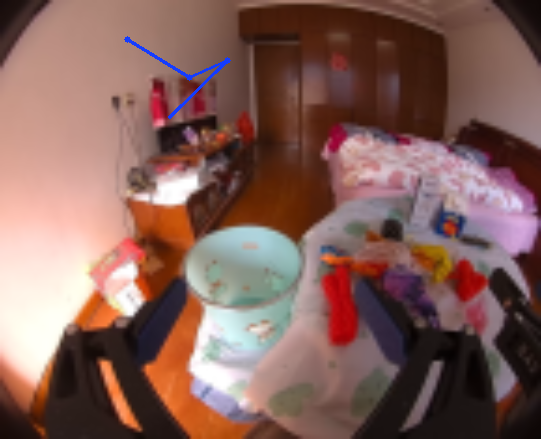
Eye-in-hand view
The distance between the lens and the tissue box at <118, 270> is 79 cm.
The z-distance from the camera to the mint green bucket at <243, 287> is 54 cm.
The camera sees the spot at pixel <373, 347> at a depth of 20 cm.
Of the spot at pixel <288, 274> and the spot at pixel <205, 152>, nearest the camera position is the spot at pixel <288, 274>.
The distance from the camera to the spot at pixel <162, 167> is 128 cm.
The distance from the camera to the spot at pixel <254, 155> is 314 cm.
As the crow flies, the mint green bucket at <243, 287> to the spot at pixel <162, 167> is 116 cm.
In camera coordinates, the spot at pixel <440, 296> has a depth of 24 cm.
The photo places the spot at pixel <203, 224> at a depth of 130 cm.
